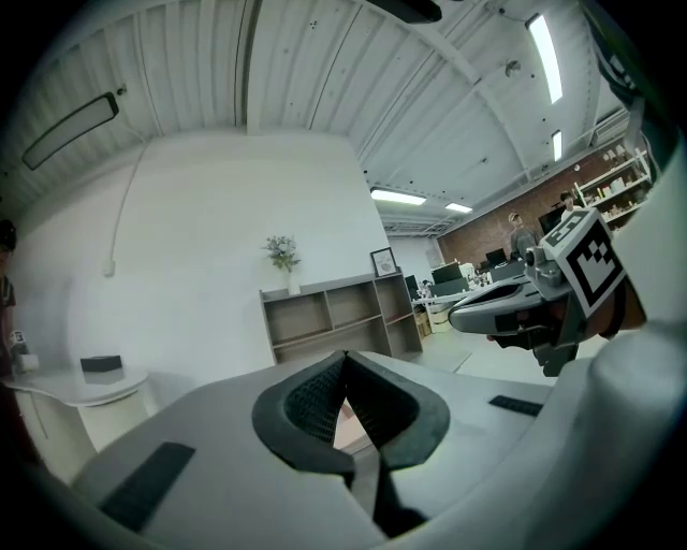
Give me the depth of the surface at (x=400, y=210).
Approximately 395.2 centimeters.

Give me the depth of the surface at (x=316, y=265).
Approximately 104.6 centimeters.

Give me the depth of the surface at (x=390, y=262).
Approximately 118.6 centimeters.

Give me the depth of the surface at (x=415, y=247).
Approximately 534.6 centimeters.

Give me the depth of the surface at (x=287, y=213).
Approximately 105.5 centimeters.

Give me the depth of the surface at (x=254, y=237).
Approximately 92.9 centimeters.

